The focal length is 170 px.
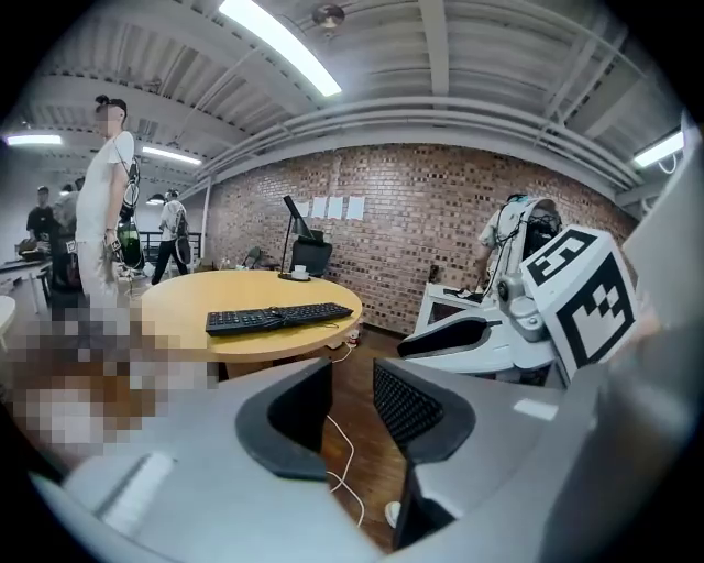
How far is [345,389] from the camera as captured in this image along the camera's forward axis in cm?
112.9

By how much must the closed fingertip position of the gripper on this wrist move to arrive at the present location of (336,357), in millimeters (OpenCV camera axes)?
(-147, 693, 1379)

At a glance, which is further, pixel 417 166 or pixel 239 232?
pixel 239 232

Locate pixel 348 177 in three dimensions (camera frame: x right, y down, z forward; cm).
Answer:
(-3.4, -135.9, 201.1)

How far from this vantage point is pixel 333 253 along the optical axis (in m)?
2.211

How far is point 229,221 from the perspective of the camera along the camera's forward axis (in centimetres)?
325.6

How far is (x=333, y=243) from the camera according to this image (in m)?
2.196

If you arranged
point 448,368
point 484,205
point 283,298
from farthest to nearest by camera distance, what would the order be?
point 484,205 > point 283,298 > point 448,368

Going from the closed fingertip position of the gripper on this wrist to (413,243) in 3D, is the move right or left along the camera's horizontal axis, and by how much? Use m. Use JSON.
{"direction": "right", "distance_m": 0.699}

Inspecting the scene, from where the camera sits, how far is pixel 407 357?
5.19 inches

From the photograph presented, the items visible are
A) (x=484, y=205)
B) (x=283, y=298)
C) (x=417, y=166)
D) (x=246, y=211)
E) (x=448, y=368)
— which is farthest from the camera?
(x=246, y=211)

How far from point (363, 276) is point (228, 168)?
4443 millimetres

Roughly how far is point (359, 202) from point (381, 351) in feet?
5.841

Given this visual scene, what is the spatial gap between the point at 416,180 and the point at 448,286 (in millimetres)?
1267

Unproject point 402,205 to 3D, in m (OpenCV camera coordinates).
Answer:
(0.596, -0.867, 1.794)

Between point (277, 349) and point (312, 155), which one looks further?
point (312, 155)

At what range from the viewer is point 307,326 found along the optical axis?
481 mm

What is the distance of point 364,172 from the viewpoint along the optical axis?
6.294ft

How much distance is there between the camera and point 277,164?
2.505 m

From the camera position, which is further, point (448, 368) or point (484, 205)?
point (484, 205)

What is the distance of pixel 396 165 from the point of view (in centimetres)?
175.2

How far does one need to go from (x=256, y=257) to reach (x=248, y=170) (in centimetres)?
206.1

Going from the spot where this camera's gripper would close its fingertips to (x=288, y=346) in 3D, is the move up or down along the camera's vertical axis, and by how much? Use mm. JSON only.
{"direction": "down", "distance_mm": 107}

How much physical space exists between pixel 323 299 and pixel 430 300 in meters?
0.936

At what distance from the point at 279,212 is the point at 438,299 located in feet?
8.639

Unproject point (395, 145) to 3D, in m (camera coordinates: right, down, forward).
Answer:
(0.560, -1.681, 1.717)

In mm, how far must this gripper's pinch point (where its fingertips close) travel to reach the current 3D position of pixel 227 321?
403
